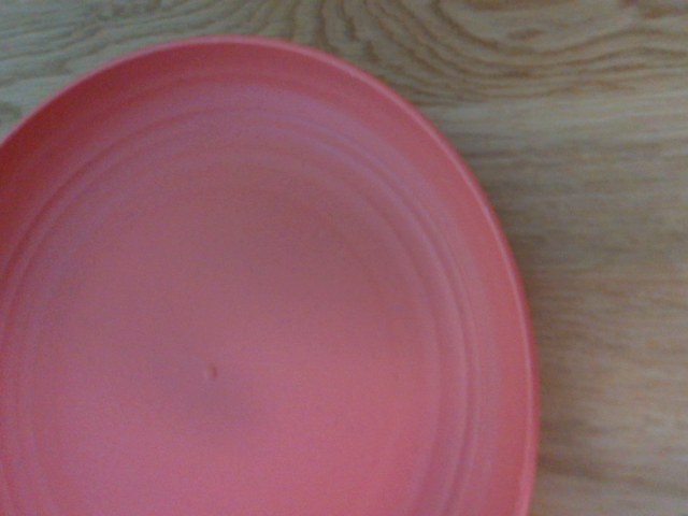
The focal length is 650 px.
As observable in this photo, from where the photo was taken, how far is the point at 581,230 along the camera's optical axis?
0.685ft

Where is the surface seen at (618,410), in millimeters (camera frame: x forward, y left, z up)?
(199, -83, -48)

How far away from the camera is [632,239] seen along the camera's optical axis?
0.671 ft

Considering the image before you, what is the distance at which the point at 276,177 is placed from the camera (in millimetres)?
229

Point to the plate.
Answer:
[248,302]

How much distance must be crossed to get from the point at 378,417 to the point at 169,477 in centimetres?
7.6

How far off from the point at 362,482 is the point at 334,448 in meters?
0.013

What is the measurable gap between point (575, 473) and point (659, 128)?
0.362 ft

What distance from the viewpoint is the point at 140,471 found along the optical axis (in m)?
0.226

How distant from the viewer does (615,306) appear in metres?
0.203

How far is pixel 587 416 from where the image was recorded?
0.201 m

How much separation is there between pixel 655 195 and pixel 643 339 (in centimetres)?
4.5

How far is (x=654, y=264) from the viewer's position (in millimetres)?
202

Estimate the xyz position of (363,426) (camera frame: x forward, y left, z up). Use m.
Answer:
(0.207, -0.006, -0.055)

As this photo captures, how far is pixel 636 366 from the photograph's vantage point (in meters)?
0.199
